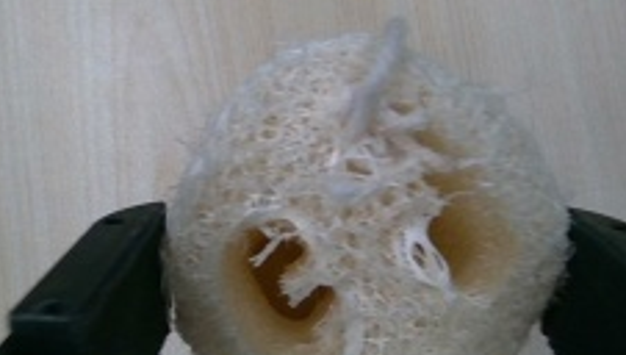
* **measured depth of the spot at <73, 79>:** 17.6 cm
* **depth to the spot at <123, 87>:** 17.5 cm
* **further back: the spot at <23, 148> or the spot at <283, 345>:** the spot at <23, 148>
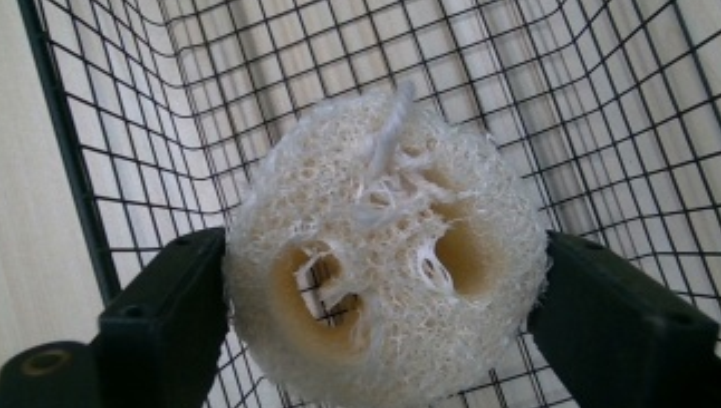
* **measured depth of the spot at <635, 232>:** 17.6 cm
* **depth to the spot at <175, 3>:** 19.4 cm
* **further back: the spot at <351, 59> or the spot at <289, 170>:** the spot at <351, 59>
